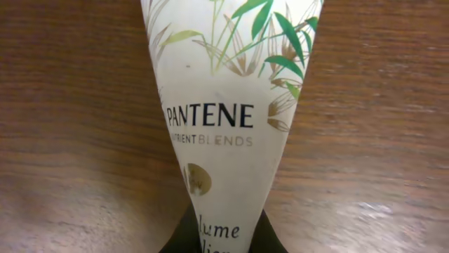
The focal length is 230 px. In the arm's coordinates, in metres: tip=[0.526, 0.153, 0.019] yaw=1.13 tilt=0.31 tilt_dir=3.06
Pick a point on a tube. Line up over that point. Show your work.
Tube: at (229, 46)
Spot straight below the gripper: (227, 186)
Error right in the image ≈ 0.004 m
Error up in the image ≈ 0.062 m
Image right, in the arm's axes = (cos(yaw), sin(yaw)) = (cos(1.13), sin(1.13)) = (0.427, 0.904)
Image up, in the arm's axes = (-sin(yaw), cos(yaw)) = (-0.904, 0.427)
Move = error right * image right + error up * image up = 0.004 * (0.427, 0.904) + 0.062 * (-0.904, 0.427) = (-0.054, 0.030) m
Goal = tip + move = (0.526, 0.153) + (-0.054, 0.030) = (0.472, 0.183) m
Distance to move = sqrt((-0.054)^2 + 0.030^2) = 0.062 m
Lined up already (within 0.02 m)? 0.062 >= 0.02, so no
